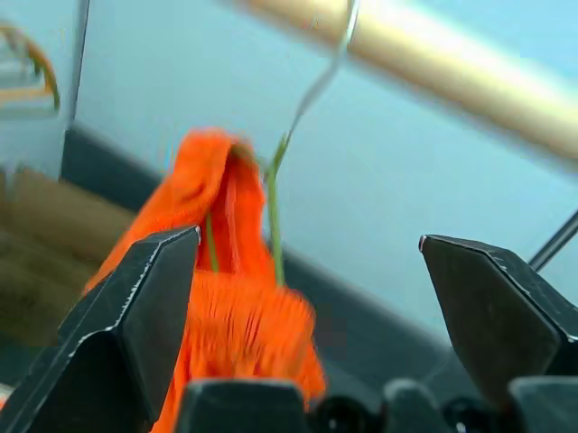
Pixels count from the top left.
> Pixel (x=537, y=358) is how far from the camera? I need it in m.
The camera sees pixel (x=537, y=358) at a depth of 0.062 meters.
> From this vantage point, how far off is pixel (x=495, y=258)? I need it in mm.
From the lens, pixel (x=495, y=258) is about 75 millimeters away.
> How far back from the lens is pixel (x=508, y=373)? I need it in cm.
The range from the camera to pixel (x=508, y=373) is 6.9 centimeters.
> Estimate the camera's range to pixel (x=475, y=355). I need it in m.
In camera coordinates, pixel (x=475, y=355) has a depth of 0.078 meters.
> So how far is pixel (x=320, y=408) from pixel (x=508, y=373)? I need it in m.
From pixel (x=320, y=408) to pixel (x=508, y=373) it is 0.038 meters.
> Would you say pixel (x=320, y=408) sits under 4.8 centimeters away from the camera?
No
